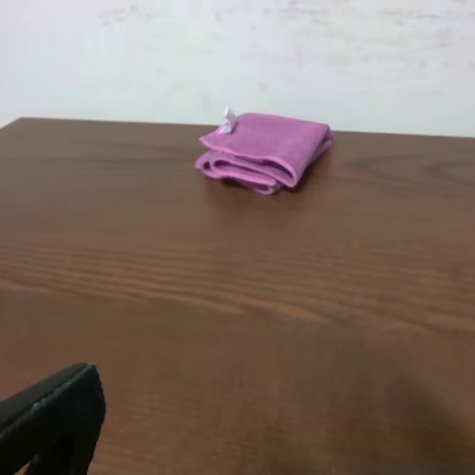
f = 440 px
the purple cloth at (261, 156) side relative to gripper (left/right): left
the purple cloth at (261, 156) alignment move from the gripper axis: 1.7 in to the left, 2.3 in down
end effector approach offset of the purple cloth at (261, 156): 14.5 in
